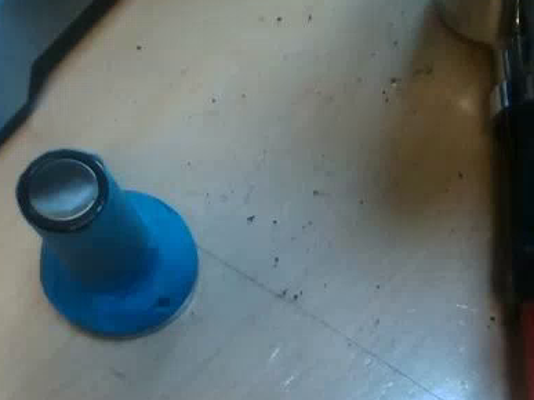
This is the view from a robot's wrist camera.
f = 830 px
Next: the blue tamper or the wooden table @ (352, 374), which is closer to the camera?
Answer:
The blue tamper
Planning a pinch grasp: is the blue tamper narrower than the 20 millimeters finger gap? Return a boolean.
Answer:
False
